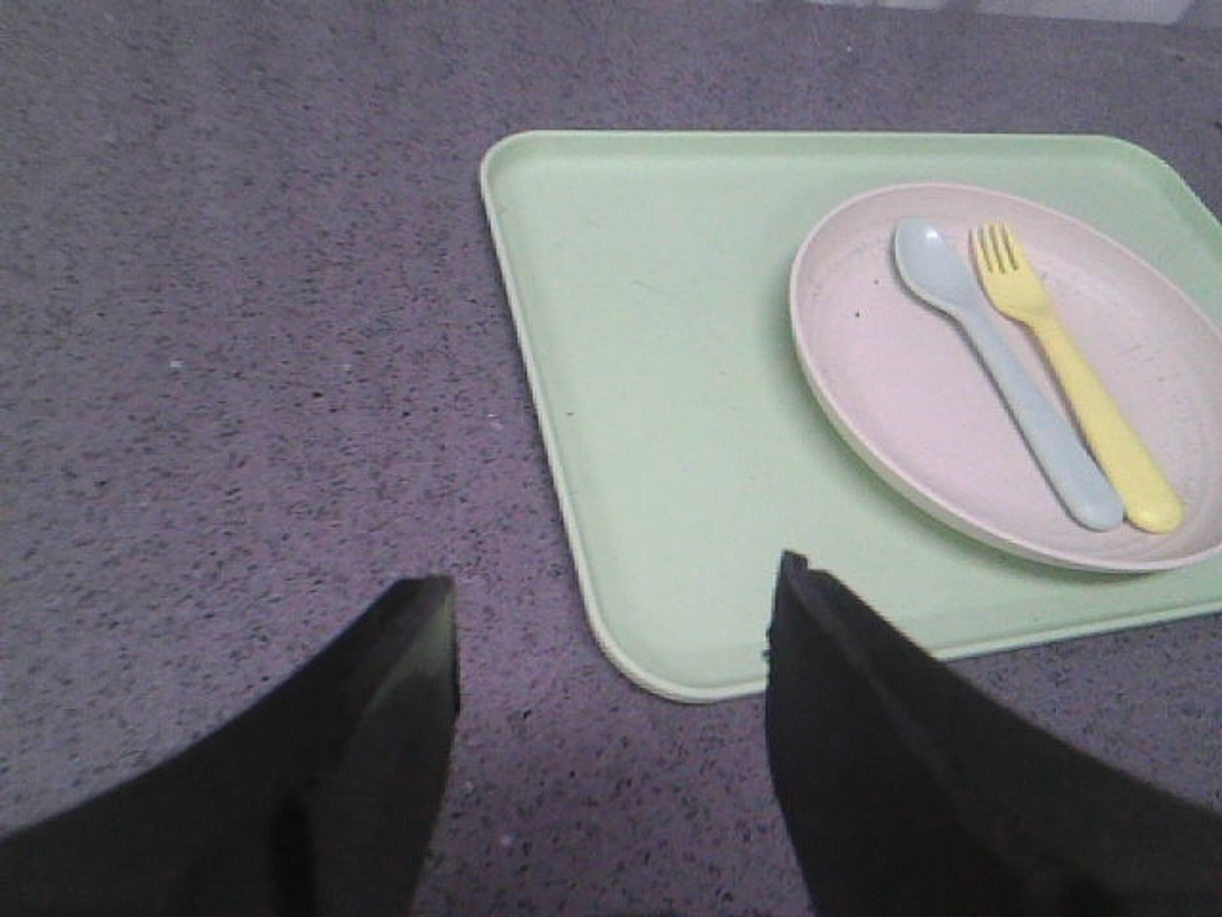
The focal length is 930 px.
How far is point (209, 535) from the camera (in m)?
0.294
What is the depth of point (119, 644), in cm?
27.0
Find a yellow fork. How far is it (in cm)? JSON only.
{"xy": [1016, 291], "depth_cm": 42.5}
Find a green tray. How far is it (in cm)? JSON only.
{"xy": [646, 247], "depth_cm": 41.0}
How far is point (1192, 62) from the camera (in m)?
0.627
